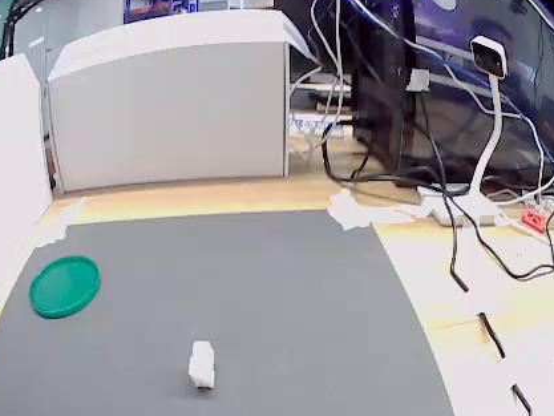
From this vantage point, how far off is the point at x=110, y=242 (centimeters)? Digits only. 36.9
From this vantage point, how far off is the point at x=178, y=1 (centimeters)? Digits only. 381.7
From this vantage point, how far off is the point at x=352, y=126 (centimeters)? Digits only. 69.1
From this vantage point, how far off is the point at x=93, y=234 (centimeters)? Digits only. 38.2
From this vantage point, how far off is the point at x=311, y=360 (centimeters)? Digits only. 24.1
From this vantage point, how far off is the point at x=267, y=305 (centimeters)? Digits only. 29.2
